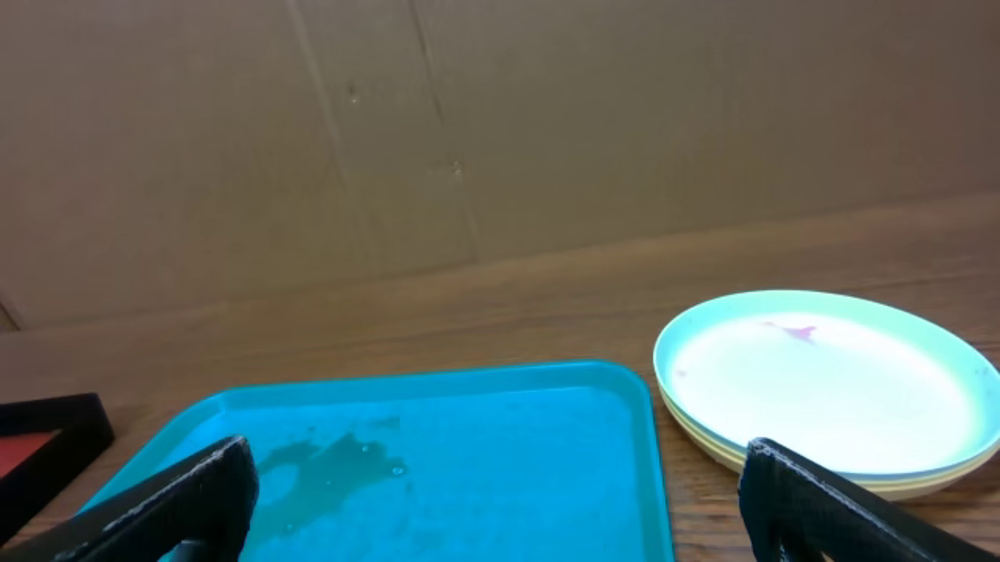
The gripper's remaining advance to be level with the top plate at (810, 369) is 216 millimeters.
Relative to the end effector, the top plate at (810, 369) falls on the right.
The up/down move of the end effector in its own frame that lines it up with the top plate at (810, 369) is 127 millimeters down.
